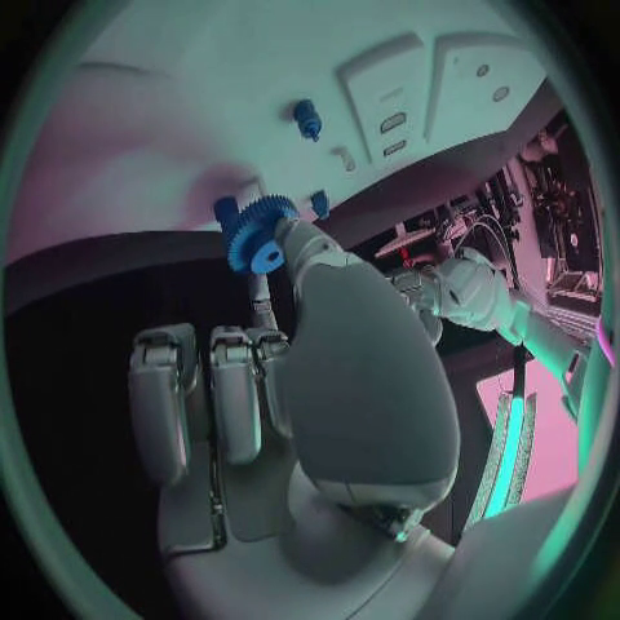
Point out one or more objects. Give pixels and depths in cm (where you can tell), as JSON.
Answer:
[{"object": "gear", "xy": [260, 234]}, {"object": "board", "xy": [257, 79]}, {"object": "blue peg", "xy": [308, 120], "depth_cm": 8.0}]

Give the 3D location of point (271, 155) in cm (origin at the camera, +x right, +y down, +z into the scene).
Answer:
(-2.5, -9.4, 11.1)

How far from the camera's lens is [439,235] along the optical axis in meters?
1.07

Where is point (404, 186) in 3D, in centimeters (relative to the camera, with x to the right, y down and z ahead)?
(17.4, -17.2, 24.6)

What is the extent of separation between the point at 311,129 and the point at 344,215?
233 mm

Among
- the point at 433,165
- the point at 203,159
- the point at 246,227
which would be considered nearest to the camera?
the point at 203,159

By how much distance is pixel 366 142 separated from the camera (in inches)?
4.85

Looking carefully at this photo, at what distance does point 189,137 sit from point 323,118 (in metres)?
0.09

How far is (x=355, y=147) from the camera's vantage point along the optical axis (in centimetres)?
13.0

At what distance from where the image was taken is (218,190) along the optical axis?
120 millimetres

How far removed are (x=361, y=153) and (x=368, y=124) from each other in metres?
0.04

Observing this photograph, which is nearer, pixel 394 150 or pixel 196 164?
pixel 196 164

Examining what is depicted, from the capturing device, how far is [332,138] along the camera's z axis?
0.11m

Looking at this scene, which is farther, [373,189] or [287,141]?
[373,189]

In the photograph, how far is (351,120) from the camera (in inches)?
3.90

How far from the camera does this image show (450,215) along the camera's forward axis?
2.855 ft

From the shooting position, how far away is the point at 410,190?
0.27 meters

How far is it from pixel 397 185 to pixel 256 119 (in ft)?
0.82
